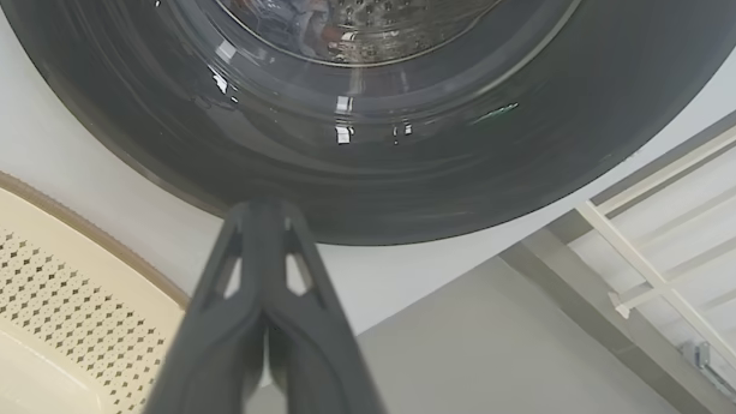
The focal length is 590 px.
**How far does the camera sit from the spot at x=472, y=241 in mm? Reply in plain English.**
Approximately 545 millimetres.

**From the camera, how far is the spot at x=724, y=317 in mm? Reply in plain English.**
The spot at x=724, y=317 sits about 1950 millimetres away.

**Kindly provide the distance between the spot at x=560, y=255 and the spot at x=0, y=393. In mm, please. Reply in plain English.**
Close to 1571 millimetres.

